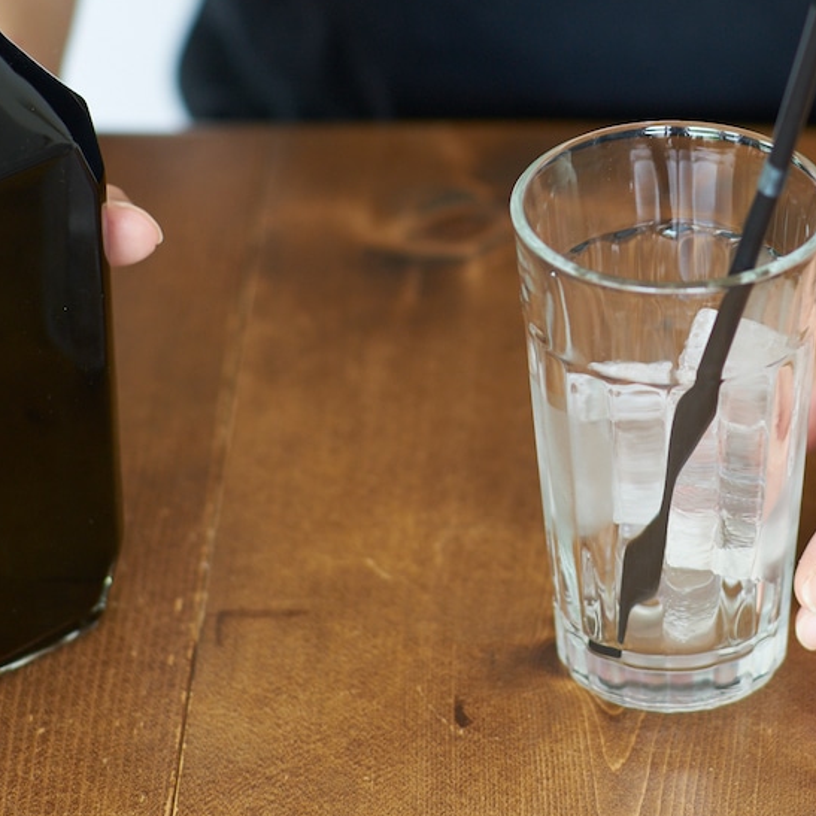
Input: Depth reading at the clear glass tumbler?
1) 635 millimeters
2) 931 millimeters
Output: 1) 635 millimeters
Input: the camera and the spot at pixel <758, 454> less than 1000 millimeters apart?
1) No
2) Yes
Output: 2) Yes
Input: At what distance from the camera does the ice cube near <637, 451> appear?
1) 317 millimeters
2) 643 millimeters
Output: 2) 643 millimeters
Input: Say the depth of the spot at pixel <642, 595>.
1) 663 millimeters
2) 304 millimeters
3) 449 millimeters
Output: 1) 663 millimeters
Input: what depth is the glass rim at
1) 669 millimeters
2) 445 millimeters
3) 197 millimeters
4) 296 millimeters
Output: 1) 669 millimeters
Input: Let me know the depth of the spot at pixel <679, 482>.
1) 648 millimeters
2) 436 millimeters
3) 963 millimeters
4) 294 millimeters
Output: 1) 648 millimeters
